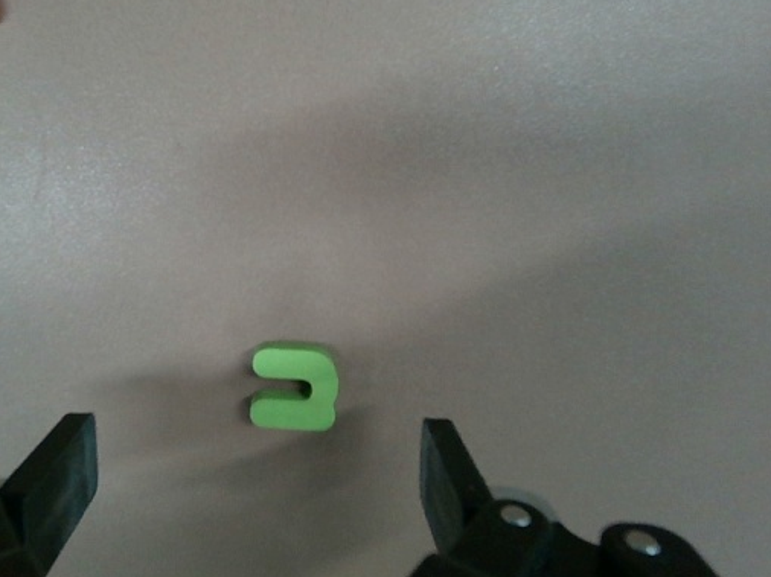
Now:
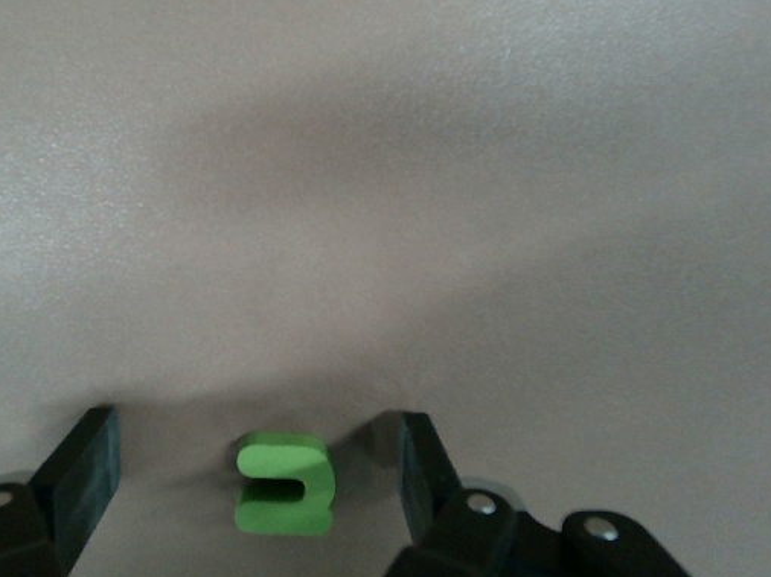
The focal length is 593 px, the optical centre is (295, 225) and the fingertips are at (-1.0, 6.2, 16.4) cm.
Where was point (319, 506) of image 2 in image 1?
[324, 403]
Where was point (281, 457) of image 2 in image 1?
[291, 361]
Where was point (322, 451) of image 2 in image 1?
[327, 358]
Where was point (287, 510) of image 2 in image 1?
[295, 407]
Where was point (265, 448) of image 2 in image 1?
[278, 352]
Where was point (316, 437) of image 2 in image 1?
[323, 348]
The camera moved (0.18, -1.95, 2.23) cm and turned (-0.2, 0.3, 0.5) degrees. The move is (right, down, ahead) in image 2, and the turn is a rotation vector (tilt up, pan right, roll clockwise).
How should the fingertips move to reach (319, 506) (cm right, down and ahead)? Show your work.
In image 1: (324, 403)
Lens distortion: small
With the camera's turn undone = (324, 403) rotated by (0.2, -0.3, -0.5) degrees = (322, 400)
Parallax in y = 400 - 506 = -106 px
Pixels from centre = 400 - 225 = 175 px
Depth = (focal length · move down - pixels from centre · move ahead) / parallax = (593 · (-1.95) - 175 · 2.23) / (-106) = (-1156.35 - 390.25) / (-106) = -1546.6 / (-106) = 14.6 cm
Right of the camera = (x - centre x) · depth / focal length = (319 - 295) · 14.6 / 593 = 0.6 cm
Down from the camera = (y - centre y) · depth / focal length = (506 - 225) · 14.6 / 593 = 6.9 cm
From the fingertips = (right, down, depth) - fingertips = (0.6, 6.9, 14.6) - (-1.0, 6.2, 16.4) = (1.6, 0.7, -1.8) cm
Between the fingers? yes
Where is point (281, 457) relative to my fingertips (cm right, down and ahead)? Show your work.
In image 1: (291, 361)
Lens distortion: small
With the camera's turn undone = (291, 361) rotated by (0.2, -0.3, -0.5) degrees = (289, 359)
Parallax in y = 359 - 457 = -98 px
Pixels from centre = 359 - 225 = 134 px
Depth = (focal length · move down - pixels from centre · move ahead) / parallax = (593 · (-1.95) - 134 · 2.23) / (-98) = (-1156.35 - 298.82) / (-98) = -1455.17 / (-98) = 14.8 cm
Right of the camera = (x - centre x) · depth / focal length = (281 - 295) · 14.8 / 593 = -0.3 cm
Down from the camera = (y - centre y) · depth / focal length = (457 - 225) · 14.8 / 593 = 5.8 cm
From the fingertips = (right, down, depth) - fingertips = (-0.3, 5.8, 14.8) - (-1.0, 6.2, 16.4) = (0.7, -0.4, -1.6) cm
Between the fingers? yes
